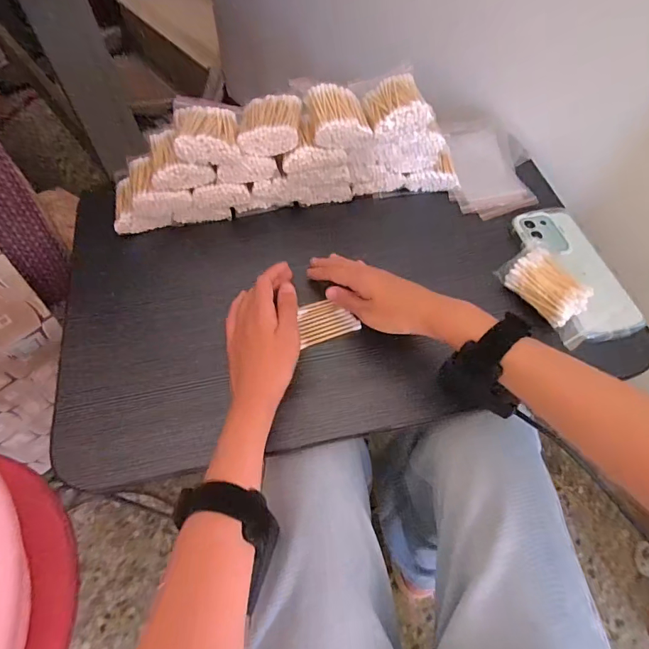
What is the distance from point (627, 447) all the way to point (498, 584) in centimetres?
17.3

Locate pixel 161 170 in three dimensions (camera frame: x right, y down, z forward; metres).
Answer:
(-0.168, -0.159, 0.440)

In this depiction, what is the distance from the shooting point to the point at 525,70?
60.4 cm

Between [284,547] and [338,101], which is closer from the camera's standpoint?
[284,547]

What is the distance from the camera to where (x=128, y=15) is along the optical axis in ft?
4.644

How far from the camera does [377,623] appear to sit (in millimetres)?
355

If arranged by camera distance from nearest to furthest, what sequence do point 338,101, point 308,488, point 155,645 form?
point 155,645 < point 308,488 < point 338,101

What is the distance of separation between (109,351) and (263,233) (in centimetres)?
23.3

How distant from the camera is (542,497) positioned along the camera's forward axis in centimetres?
37.5

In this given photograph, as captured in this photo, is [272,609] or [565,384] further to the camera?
[272,609]

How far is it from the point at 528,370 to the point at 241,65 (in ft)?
3.509

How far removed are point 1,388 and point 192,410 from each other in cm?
30.2

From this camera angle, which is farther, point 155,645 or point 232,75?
point 232,75

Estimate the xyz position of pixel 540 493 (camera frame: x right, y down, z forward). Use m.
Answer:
(0.191, 0.149, 0.376)

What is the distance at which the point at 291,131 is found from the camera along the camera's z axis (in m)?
0.430

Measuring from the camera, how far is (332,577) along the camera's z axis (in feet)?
1.137

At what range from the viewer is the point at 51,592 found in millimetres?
369

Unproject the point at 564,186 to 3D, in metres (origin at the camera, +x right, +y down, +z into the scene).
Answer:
(0.344, -0.198, 0.611)

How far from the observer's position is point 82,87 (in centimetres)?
89.6

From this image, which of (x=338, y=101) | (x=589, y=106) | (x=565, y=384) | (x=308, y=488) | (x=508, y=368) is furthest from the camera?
(x=589, y=106)

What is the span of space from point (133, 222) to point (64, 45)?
638 millimetres

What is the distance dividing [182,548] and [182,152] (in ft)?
1.175

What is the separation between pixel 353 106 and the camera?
454 mm
